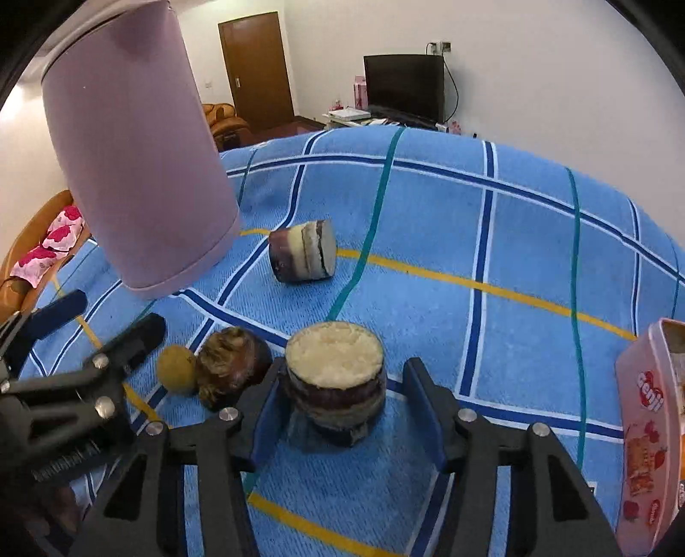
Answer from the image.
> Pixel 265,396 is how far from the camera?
About 84 mm.
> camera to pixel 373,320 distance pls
About 143 mm.
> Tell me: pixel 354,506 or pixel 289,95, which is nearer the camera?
Pixel 354,506.
